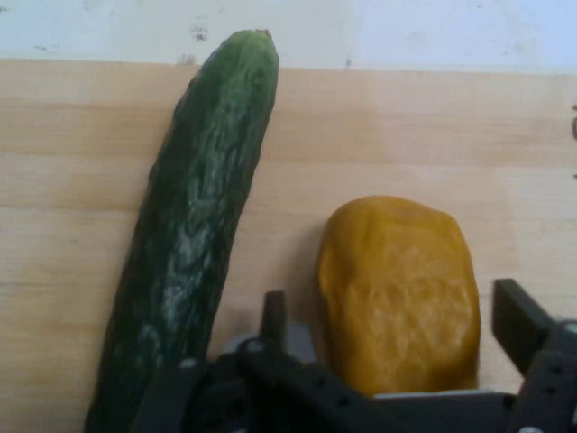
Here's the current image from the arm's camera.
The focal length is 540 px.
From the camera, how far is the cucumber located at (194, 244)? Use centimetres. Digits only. 20.1
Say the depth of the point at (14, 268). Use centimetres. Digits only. 23.8
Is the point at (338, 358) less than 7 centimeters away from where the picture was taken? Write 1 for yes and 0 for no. 0
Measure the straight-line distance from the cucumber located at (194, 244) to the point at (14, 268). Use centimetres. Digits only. 9.2
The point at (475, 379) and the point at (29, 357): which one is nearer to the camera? point at (475, 379)
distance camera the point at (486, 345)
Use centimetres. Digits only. 23.1
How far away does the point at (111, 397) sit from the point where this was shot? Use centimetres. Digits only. 18.9
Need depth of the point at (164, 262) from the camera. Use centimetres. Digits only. 19.7
